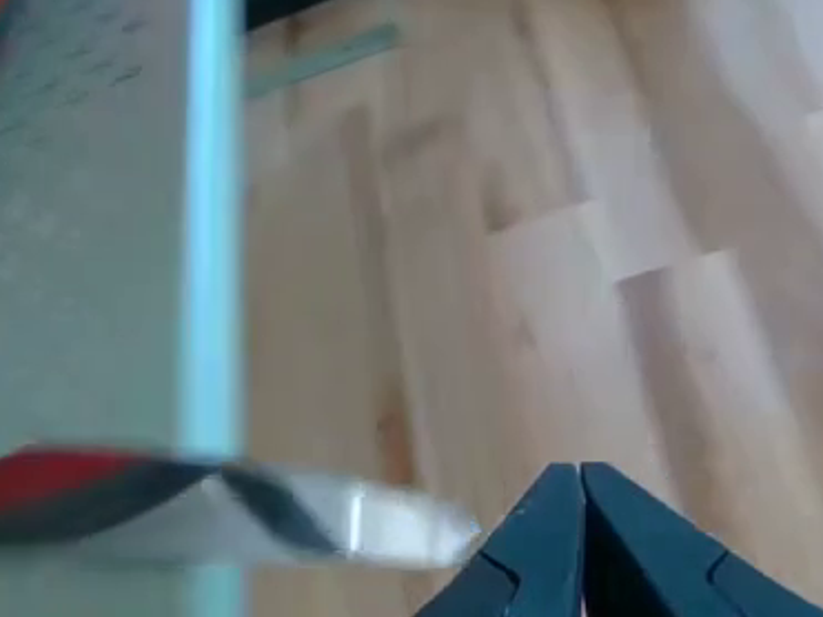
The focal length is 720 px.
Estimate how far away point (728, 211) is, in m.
0.277
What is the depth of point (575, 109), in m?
0.316
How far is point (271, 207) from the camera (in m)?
0.342
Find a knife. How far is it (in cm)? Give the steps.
Location: (103, 500)
Opposite edges: (135, 560), (140, 451)
Span in pixels = sqrt((140 - 135)^2 + (560 - 451)^2) = 109 px
Physical span: about 1.6 cm
Distance from the camera = focal length * physical span / span in pixels = 720 * 1.6 / 109 = 10.6 cm
